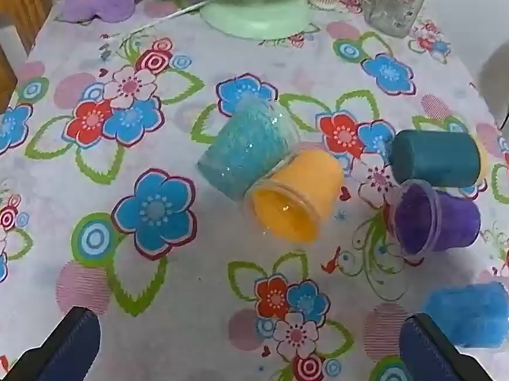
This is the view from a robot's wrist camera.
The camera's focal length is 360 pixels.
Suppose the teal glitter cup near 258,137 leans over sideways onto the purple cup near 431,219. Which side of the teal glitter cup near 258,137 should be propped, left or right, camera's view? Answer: Right.
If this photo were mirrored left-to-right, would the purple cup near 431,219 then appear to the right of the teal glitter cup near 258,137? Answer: No.
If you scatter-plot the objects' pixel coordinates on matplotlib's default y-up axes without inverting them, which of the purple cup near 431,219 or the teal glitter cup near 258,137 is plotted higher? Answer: The purple cup.
